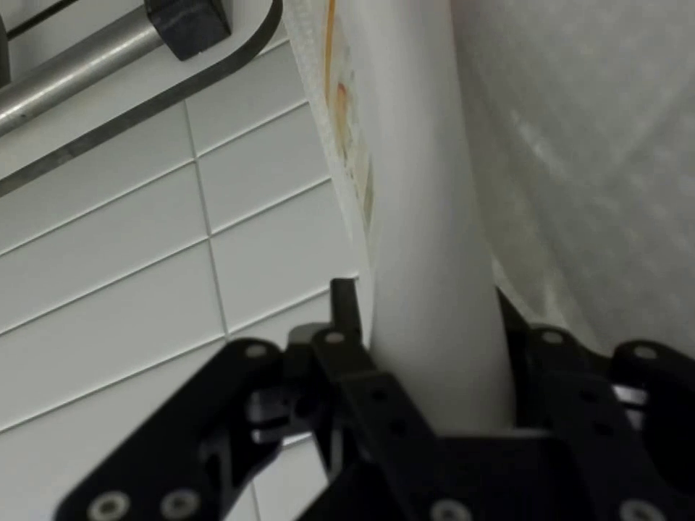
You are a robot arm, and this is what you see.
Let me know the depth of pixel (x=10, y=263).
About 0.393 m.
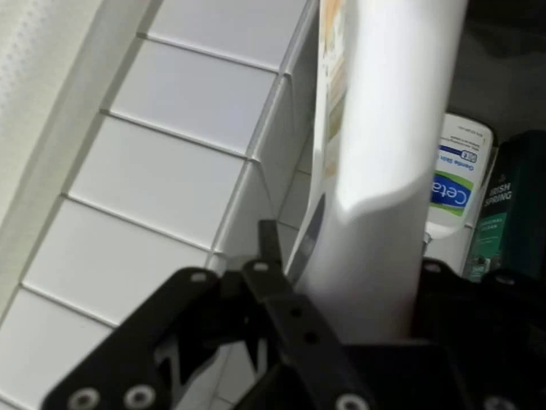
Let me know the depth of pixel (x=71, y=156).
About 0.313 m.
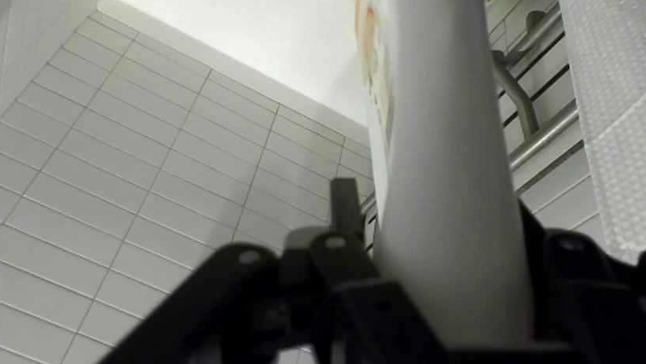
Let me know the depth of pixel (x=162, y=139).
About 1.533 m.
